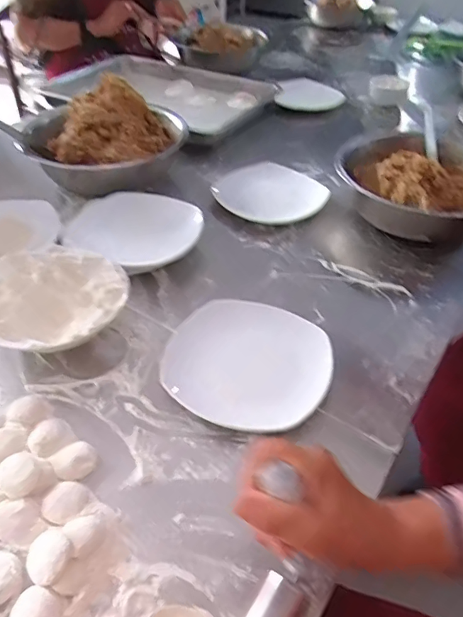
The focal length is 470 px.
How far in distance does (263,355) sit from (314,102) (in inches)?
31.57

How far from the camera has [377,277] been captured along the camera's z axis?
0.68m

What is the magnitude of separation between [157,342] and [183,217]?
0.21 metres

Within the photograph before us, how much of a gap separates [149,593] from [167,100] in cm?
114.8

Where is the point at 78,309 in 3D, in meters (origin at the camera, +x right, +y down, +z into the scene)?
(-0.176, 0.001, 0.547)

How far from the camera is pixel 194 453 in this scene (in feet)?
1.52

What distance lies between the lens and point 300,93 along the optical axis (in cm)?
111.9

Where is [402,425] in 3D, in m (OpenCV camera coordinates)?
(0.182, 0.124, 0.503)

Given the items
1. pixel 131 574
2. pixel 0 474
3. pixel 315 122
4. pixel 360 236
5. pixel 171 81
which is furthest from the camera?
pixel 171 81

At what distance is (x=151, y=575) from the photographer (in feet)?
1.26

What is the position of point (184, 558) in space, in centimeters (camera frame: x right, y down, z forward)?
(-3.9, 20.8, 39.4)

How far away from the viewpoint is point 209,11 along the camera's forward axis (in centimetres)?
217.9

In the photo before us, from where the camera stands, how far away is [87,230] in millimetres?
723

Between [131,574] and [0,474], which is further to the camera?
[0,474]

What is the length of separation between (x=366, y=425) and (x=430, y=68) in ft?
5.56

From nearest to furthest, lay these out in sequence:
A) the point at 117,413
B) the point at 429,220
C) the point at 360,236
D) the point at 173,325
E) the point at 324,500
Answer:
the point at 324,500
the point at 117,413
the point at 173,325
the point at 429,220
the point at 360,236

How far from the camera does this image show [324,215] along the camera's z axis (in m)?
0.79

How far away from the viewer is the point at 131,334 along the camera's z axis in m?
0.58

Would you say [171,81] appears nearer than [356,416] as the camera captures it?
No

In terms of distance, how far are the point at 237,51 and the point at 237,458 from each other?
46.35 inches

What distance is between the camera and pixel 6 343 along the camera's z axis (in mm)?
509

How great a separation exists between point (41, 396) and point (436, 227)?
0.57m

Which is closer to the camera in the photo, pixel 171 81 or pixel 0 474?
pixel 0 474
